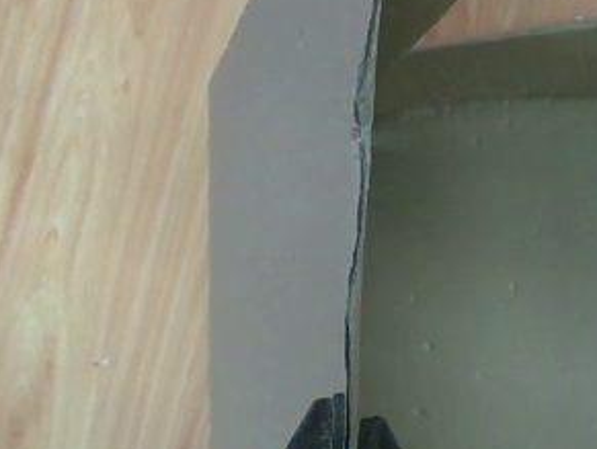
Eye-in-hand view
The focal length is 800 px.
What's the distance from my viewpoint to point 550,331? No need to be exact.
Maybe 13 in.
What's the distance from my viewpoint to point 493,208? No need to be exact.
Maybe 14 in.
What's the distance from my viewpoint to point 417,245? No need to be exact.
Maybe 14 in.
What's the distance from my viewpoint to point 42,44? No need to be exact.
Maybe 19 in.
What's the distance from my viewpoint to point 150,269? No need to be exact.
Maybe 17 in.
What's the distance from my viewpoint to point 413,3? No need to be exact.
Maybe 10 in.
